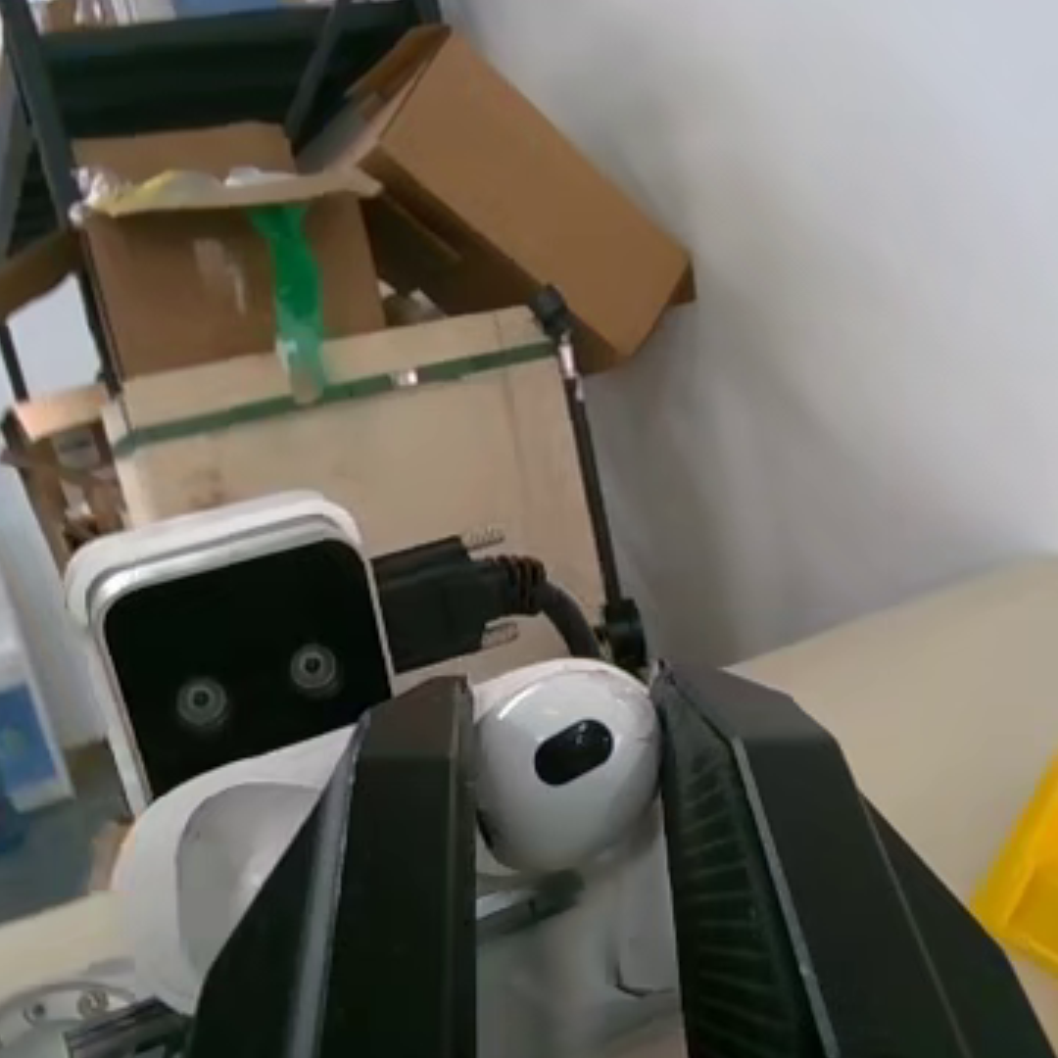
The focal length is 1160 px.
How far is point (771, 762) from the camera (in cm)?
7.6
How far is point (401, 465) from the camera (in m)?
1.039
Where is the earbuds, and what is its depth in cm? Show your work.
Pixel: (565, 765)
Opposite edges: (567, 662), (567, 868)
Apparent size = 868 - 662 = 206 px
Actual size ≈ 1.7 cm
Depth = focal length × actual size / apparent size = 1160 × 1.7 / 206 = 9.6 cm
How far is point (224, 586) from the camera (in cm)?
17.8
